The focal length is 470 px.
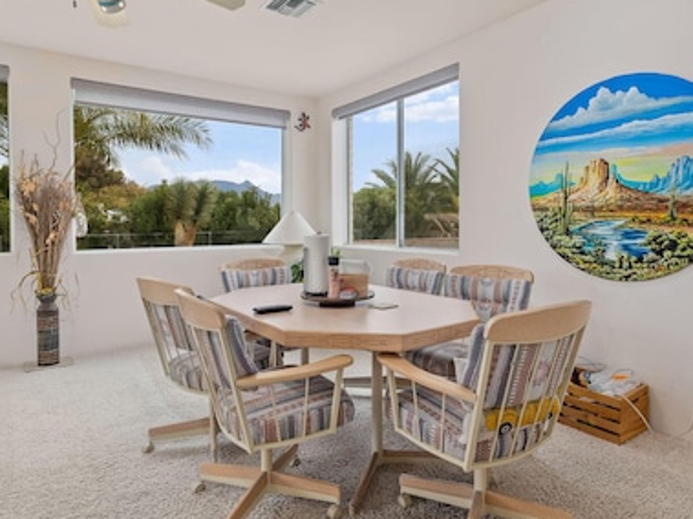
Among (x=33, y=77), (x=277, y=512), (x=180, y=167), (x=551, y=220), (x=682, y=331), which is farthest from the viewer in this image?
(x=180, y=167)

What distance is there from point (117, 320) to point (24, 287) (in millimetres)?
769

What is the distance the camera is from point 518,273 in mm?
2680

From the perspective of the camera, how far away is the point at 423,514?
1.90 m

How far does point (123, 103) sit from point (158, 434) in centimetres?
308

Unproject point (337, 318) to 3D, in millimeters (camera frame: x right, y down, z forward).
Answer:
(-39, 245, 2028)

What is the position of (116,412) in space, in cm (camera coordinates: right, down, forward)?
(-139, 91, 291)

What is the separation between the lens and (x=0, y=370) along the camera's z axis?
3.72 m

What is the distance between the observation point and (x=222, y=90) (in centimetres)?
468

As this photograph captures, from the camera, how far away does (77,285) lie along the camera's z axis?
409 cm

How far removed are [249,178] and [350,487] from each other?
3720mm

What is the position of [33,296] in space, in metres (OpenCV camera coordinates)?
(-2.57, 0.29, 3.91)

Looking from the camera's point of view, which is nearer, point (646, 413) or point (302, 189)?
point (646, 413)

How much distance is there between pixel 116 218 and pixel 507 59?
11.8 ft

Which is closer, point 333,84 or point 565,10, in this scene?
point 565,10

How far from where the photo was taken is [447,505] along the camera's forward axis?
1.97m

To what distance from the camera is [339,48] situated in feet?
12.3

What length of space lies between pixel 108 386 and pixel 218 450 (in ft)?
4.55

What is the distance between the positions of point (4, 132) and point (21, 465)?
2.78 m

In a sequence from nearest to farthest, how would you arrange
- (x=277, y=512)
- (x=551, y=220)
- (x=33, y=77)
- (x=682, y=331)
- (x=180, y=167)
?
(x=277, y=512) < (x=682, y=331) < (x=551, y=220) < (x=33, y=77) < (x=180, y=167)

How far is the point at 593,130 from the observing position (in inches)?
108

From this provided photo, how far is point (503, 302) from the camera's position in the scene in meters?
2.62

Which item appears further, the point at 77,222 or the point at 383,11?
the point at 77,222
